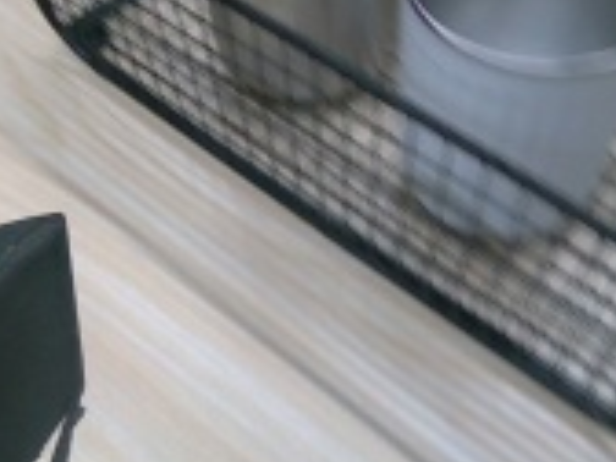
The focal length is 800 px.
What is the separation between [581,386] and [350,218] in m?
0.11

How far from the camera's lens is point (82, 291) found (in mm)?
317

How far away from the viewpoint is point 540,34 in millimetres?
286

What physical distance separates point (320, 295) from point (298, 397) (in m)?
0.04

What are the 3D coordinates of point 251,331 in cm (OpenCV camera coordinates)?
(-2.0, 3.7, 30.3)

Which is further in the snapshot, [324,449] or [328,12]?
[328,12]

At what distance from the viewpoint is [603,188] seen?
0.33 meters

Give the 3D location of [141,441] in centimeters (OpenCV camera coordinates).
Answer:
(-5.6, 7.2, 28.3)

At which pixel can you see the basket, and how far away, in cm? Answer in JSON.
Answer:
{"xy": [342, 177], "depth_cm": 33.5}

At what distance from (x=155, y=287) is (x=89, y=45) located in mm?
136

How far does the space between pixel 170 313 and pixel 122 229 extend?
4.5cm

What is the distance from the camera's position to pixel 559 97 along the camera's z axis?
0.24m

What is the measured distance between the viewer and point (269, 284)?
1.027 feet

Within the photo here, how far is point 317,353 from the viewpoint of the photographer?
296 mm

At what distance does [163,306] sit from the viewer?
1.020 ft

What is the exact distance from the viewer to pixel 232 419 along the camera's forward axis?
28.5 centimetres

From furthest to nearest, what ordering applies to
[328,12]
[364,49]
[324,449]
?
[364,49] > [328,12] > [324,449]

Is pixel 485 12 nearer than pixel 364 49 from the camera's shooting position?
Yes
